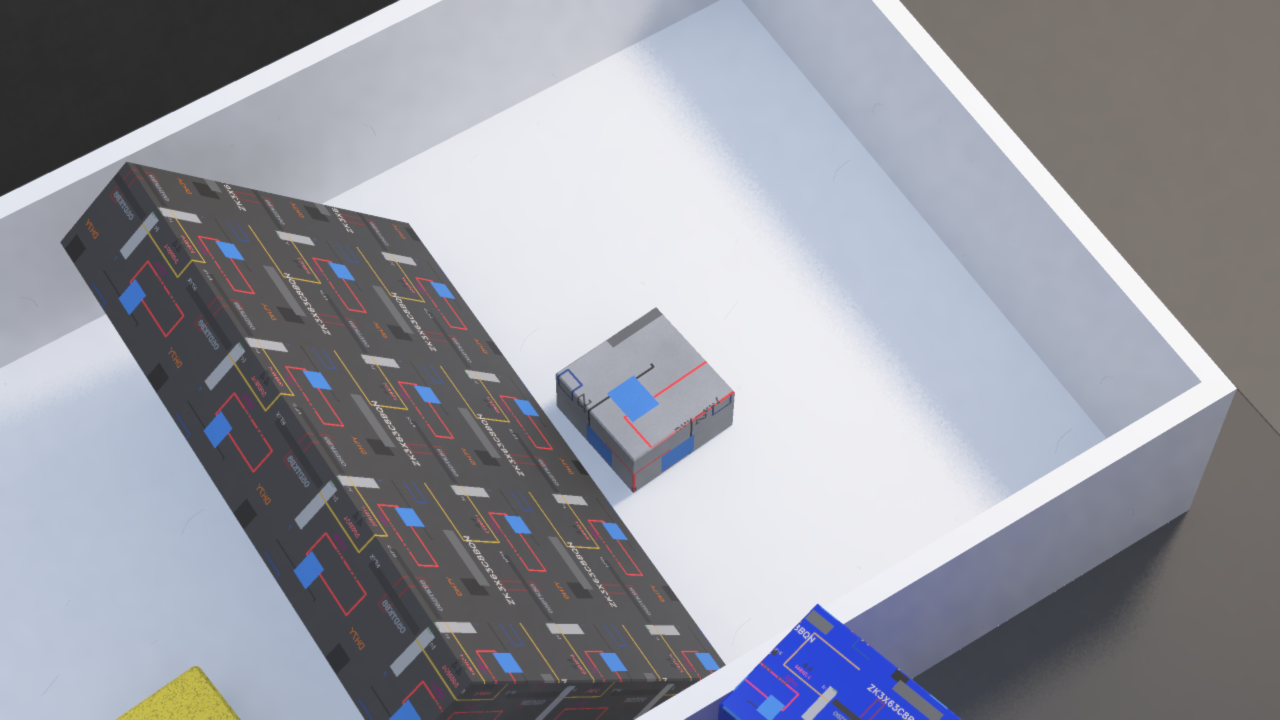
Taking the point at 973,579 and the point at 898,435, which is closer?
the point at 973,579

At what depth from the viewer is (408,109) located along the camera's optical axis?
1412 millimetres

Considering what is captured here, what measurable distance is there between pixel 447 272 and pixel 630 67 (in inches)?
6.43

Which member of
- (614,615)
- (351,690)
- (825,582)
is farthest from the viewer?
(825,582)

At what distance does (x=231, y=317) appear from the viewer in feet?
3.85

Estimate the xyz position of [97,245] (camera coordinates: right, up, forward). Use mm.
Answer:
(-244, 51, 1219)

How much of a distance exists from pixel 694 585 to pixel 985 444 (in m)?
0.17

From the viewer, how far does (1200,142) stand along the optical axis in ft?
8.28

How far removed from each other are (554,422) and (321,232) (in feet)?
0.52

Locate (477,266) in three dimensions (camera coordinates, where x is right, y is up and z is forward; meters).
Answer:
(-0.085, 0.049, 1.414)

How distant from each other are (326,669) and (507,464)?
139 millimetres

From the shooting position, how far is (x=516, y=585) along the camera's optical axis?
117.5 centimetres

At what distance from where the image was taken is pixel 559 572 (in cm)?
121.4

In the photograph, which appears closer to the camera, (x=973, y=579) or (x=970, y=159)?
(x=973, y=579)

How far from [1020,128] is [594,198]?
1165 millimetres

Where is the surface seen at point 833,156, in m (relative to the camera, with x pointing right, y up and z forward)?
(0.104, 0.109, 1.452)

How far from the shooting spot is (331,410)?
1175 millimetres

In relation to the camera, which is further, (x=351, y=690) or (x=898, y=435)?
(x=898, y=435)

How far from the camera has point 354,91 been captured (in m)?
1.37

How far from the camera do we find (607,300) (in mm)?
1404

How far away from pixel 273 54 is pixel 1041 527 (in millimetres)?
869

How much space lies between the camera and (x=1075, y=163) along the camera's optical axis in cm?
251.1

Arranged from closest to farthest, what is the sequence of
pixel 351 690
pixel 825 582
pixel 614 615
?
pixel 351 690 < pixel 614 615 < pixel 825 582
